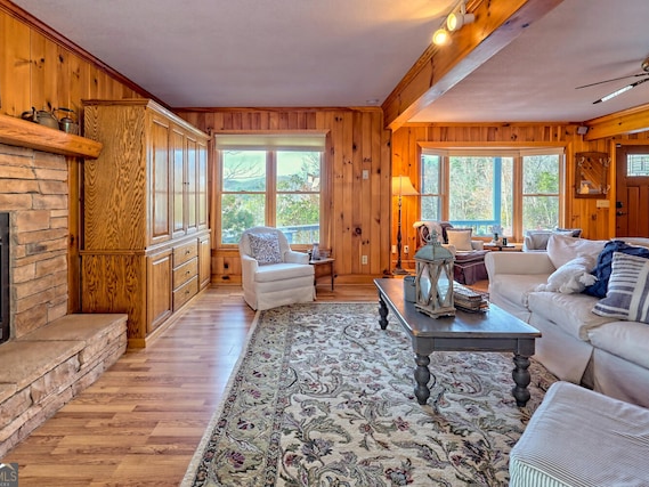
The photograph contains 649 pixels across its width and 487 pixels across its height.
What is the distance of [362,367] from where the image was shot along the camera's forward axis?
8.88 ft

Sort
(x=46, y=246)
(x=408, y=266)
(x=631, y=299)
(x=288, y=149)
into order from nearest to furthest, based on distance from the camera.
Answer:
(x=631, y=299) → (x=46, y=246) → (x=288, y=149) → (x=408, y=266)

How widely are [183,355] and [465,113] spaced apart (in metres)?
5.03

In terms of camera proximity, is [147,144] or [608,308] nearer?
[608,308]

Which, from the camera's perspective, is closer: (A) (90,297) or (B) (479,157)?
(A) (90,297)

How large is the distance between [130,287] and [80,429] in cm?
135

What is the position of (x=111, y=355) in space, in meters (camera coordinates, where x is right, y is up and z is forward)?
(-1.52, -0.79, 2.76)

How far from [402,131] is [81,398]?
5.67 m

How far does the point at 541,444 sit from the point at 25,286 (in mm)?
2948

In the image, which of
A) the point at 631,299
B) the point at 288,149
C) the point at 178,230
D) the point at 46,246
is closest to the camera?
the point at 631,299

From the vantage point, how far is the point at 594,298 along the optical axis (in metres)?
2.73

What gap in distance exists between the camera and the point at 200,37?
3069 mm

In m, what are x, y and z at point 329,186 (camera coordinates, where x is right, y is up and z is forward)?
(0.06, 0.80, 5.58)

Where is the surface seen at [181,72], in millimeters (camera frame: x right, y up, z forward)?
(-1433, 1717, 3918)

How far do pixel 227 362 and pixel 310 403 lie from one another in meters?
0.86

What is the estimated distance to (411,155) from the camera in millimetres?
6505

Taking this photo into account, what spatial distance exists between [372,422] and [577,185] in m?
6.32

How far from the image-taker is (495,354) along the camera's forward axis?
118 inches

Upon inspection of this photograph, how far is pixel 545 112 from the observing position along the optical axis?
5.82m

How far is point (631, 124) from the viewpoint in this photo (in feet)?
19.1

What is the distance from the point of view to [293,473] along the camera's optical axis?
5.37 ft

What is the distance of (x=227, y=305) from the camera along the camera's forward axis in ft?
14.5

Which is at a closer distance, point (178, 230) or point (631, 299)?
point (631, 299)
